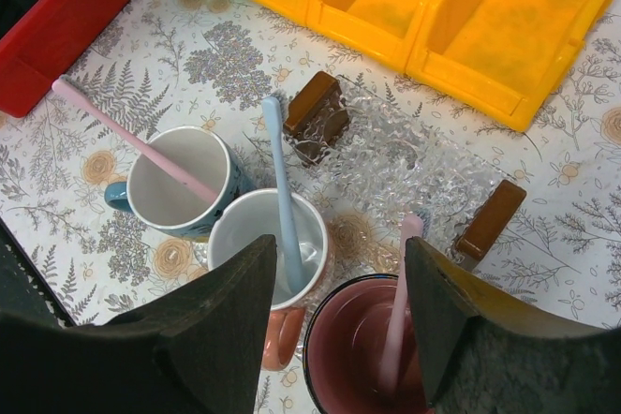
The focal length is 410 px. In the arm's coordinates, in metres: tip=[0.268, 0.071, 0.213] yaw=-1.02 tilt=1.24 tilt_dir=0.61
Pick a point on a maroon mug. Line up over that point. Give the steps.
Maroon mug: at (347, 327)
Spot straight below the gripper: (368, 281)
Error right in the image: about -0.016 m
Error up in the image: about -0.023 m
Image right, in the arm's axes = (cos(yaw), sin(yaw)) = (cos(-1.02), sin(-1.02)) = (0.523, -0.852)
Image up, in the arm's axes = (-sin(yaw), cos(yaw)) = (0.852, 0.523)
Move = error right * image right + error up * image up = -0.016 * (0.523, -0.852) + (-0.023) * (0.852, 0.523) = (-0.028, 0.002) m
Target = tip + move = (0.268, 0.071) + (-0.028, 0.002) = (0.240, 0.073) m
Length of the move = sqrt((-0.028)^2 + 0.002^2) = 0.028 m
Lined up before moving (within 0.02 m)? 0.028 >= 0.02, so no
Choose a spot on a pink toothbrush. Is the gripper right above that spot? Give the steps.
Pink toothbrush: at (64, 88)
Spot straight below the gripper: (368, 281)
Error right in the image: about -0.193 m
Error up in the image: about 0.125 m
Image right, in the arm's axes = (cos(yaw), sin(yaw)) = (cos(-1.02), sin(-1.02)) = (0.523, -0.852)
Image up, in the arm's axes = (-sin(yaw), cos(yaw)) = (0.852, 0.523)
Move = error right * image right + error up * image up = -0.193 * (0.523, -0.852) + 0.125 * (0.852, 0.523) = (0.006, 0.230) m
Target = tip + move = (0.268, 0.071) + (0.006, 0.230) = (0.274, 0.301) m
Length of the move = sqrt(0.006^2 + 0.230^2) = 0.230 m
Lined up (within 0.02 m)? 0.230 >= 0.02, so no
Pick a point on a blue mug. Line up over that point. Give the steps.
Blue mug: at (152, 196)
Spot straight below the gripper: (368, 281)
Error right in the image: about -0.168 m
Error up in the image: about 0.074 m
Image right, in the arm's axes = (cos(yaw), sin(yaw)) = (cos(-1.02), sin(-1.02)) = (0.523, -0.852)
Image up, in the arm's axes = (-sin(yaw), cos(yaw)) = (0.852, 0.523)
Move = error right * image right + error up * image up = -0.168 * (0.523, -0.852) + 0.074 * (0.852, 0.523) = (-0.025, 0.182) m
Target = tip + move = (0.268, 0.071) + (-0.025, 0.182) = (0.243, 0.253) m
Length of the move = sqrt((-0.025)^2 + 0.182^2) = 0.184 m
Lined up before moving (within 0.02 m)? 0.184 >= 0.02, so no
